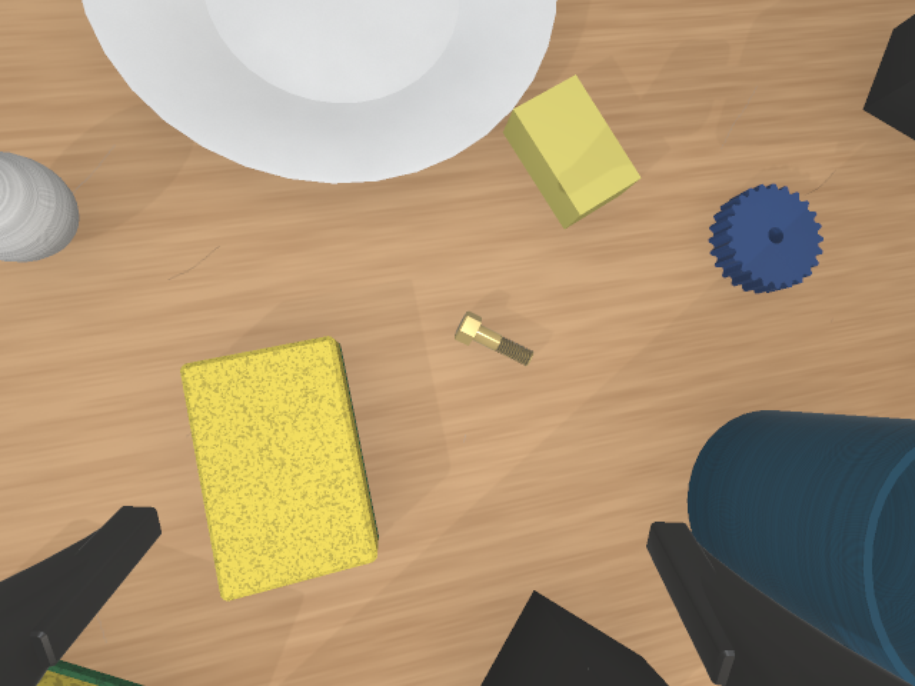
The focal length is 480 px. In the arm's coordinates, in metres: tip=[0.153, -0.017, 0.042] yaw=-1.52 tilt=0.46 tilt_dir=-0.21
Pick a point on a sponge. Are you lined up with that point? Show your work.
Sponge: pixel (279, 465)
Where the gripper would land: (396, 449)
Error right in the image ≈ -0.043 m
Error up in the image ≈ -0.003 m
Image right, in the arm's axes = (cos(yaw), sin(yaw)) = (cos(-1.52), sin(-1.52)) = (0.051, -0.999)
Image up, in the arm's axes = (-sin(yaw), cos(yaw)) = (0.999, 0.051)
Move = error right * image right + error up * image up = -0.043 * (0.051, -0.999) + (-0.003) * (0.999, 0.051) = (-0.005, 0.043) m
Target = tip + move = (0.153, -0.017) + (-0.005, 0.043) = (0.148, 0.026) m
Distance to move = sqrt((-0.005)^2 + 0.043^2) = 0.043 m
Lined up (within 0.02 m)? 0.043 >= 0.02, so no
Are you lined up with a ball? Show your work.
Ball: pixel (33, 210)
Where the gripper would land: (396, 449)
Error right in the image ≈ -0.132 m
Error up in the image ≈ 0.086 m
Image right, in the arm's axes = (cos(yaw), sin(yaw)) = (cos(-1.52), sin(-1.52)) = (0.051, -0.999)
Image up, in the arm's axes = (-sin(yaw), cos(yaw)) = (0.999, 0.051)
Move = error right * image right + error up * image up = -0.132 * (0.051, -0.999) + 0.086 * (0.999, 0.051) = (0.079, 0.136) m
Target = tip + move = (0.153, -0.017) + (0.079, 0.136) = (0.232, 0.119) m
Distance to move = sqrt(0.079^2 + 0.136^2) = 0.157 m
Lined up (within 0.02 m)? 0.157 >= 0.02, so no
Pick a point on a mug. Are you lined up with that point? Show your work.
Mug: pixel (818, 522)
Where the gripper would land: (396, 449)
Error right in the image ≈ 0.140 m
Error up in the image ≈ -0.013 m
Image right, in the arm's axes = (cos(yaw), sin(yaw)) = (cos(-1.52), sin(-1.52)) = (0.051, -0.999)
Image up, in the arm's axes = (-sin(yaw), cos(yaw)) = (0.999, 0.051)
Move = error right * image right + error up * image up = 0.140 * (0.051, -0.999) + (-0.013) * (0.999, 0.051) = (-0.006, -0.141) m
Target = tip + move = (0.153, -0.017) + (-0.006, -0.141) = (0.147, -0.158) m
Distance to move = sqrt((-0.006)^2 + (-0.141)^2) = 0.141 m
Lined up (within 0.02 m)? 0.141 >= 0.02, so no
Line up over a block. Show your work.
Block: pixel (569, 152)
Where the gripper would land: (396, 449)
Error right in the image ≈ 0.071 m
Error up in the image ≈ 0.134 m
Image right, in the arm's axes = (cos(yaw), sin(yaw)) = (cos(-1.52), sin(-1.52)) = (0.051, -0.999)
Image up, in the arm's axes = (-sin(yaw), cos(yaw)) = (0.999, 0.051)
Move = error right * image right + error up * image up = 0.071 * (0.051, -0.999) + 0.134 * (0.999, 0.051) = (0.137, -0.064) m
Target = tip + move = (0.153, -0.017) + (0.137, -0.064) = (0.290, -0.081) m
Distance to move = sqrt(0.137^2 + (-0.064)^2) = 0.151 m
Lined up before moving (within 0.02 m)? 0.151 >= 0.02, so no
